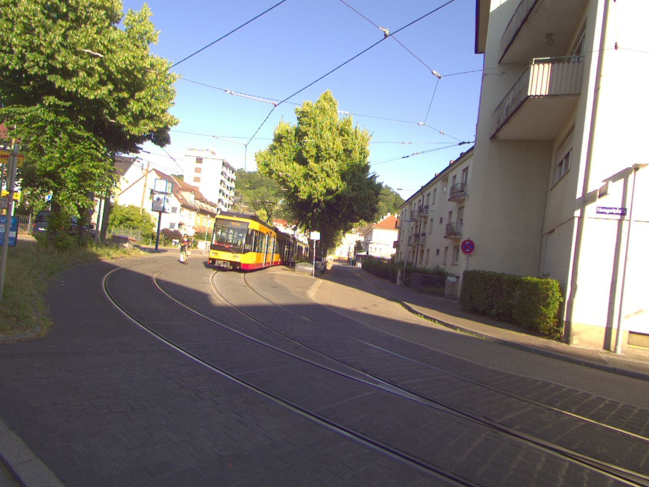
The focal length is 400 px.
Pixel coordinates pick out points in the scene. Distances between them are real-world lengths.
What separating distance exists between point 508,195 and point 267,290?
1015 centimetres

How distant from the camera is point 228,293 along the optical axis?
490 inches

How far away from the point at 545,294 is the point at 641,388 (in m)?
4.38

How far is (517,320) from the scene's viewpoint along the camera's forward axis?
14245mm

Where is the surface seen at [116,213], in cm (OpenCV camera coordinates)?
(-2641, -360, 5017)

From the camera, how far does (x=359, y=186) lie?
3034cm

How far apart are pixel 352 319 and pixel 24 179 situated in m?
13.0

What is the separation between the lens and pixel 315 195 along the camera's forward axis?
27526 mm

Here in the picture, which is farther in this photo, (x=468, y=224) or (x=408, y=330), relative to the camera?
(x=468, y=224)

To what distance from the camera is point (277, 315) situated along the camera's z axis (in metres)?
9.36

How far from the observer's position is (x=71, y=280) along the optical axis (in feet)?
34.8

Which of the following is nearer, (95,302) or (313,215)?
(95,302)

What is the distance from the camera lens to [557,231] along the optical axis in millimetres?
13119

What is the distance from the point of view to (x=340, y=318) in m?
10.2

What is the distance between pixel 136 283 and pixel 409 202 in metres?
45.5

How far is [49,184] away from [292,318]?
11.7m

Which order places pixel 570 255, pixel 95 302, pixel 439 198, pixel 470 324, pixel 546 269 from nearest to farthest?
pixel 95 302
pixel 570 255
pixel 470 324
pixel 546 269
pixel 439 198

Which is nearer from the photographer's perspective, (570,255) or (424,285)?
(570,255)

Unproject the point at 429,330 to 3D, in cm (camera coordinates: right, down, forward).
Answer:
(282, 226, 1076)

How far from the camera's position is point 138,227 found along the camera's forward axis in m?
49.3

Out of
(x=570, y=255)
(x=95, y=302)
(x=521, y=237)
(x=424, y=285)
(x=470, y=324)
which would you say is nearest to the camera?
(x=95, y=302)

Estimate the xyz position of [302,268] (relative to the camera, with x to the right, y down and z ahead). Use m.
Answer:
(-1.70, 1.83, 30.39)

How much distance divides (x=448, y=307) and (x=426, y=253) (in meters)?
23.8
